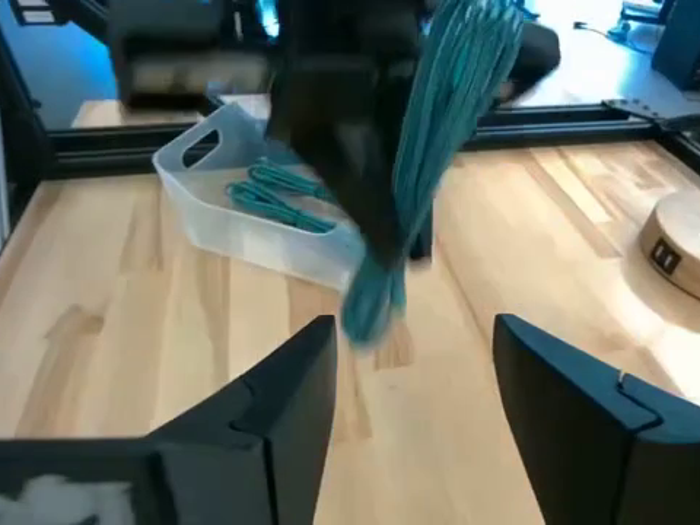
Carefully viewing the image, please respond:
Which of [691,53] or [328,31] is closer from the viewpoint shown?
[328,31]

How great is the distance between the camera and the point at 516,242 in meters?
0.44

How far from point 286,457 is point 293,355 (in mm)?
21

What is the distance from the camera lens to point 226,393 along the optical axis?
0.234ft

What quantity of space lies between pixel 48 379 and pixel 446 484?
0.27 meters

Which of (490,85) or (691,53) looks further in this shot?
(691,53)

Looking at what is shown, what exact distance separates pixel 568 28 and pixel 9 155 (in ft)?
13.71

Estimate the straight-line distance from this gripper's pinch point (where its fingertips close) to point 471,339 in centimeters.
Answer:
25.9

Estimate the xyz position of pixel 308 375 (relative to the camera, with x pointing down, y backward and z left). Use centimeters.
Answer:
(1.8, -7.7, 0.7)

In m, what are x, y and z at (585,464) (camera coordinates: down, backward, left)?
(0.032, -0.072, -0.037)

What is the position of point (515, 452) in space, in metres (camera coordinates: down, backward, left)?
(0.118, -0.288, -0.103)

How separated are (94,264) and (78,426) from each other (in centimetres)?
15.3

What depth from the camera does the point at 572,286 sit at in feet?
1.30

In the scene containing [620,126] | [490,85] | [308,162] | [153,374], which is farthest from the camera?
[620,126]

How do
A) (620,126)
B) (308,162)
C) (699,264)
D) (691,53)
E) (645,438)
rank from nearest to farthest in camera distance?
(645,438) < (308,162) < (699,264) < (620,126) < (691,53)

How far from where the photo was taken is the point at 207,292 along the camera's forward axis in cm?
38.6

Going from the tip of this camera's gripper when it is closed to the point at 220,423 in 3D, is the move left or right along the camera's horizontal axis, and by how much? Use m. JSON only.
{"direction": "left", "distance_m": 0.034}

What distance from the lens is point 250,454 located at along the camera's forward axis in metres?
0.05

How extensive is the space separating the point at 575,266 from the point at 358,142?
313 millimetres

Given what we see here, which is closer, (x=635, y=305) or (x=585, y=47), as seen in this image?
(x=635, y=305)

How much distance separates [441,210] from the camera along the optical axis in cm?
47.0

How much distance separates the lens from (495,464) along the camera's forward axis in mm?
283

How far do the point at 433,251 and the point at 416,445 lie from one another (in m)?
0.18

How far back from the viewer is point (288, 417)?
0.07 m

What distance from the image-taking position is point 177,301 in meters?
0.38

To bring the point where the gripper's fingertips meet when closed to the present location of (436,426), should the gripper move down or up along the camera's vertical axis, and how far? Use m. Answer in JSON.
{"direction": "down", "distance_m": 0.086}

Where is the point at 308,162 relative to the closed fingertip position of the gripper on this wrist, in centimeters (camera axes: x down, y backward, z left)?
(-6.0, -9.1, 3.4)
